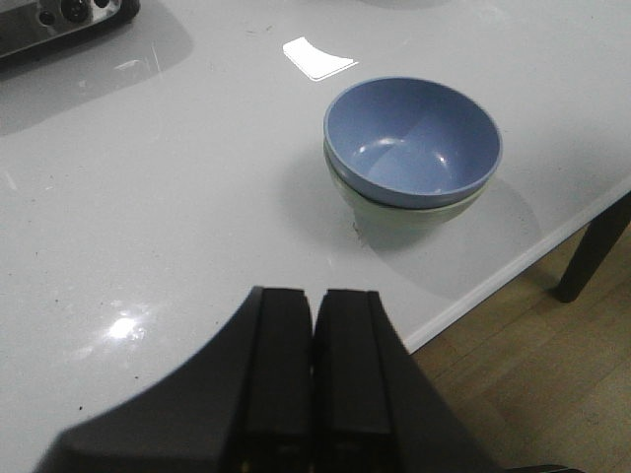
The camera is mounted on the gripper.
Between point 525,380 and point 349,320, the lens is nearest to point 349,320.
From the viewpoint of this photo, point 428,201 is 32.6 cm away.
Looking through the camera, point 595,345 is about 111.3 cm away.
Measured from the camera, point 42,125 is 48.2 cm away.
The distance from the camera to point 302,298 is 11.1 cm.
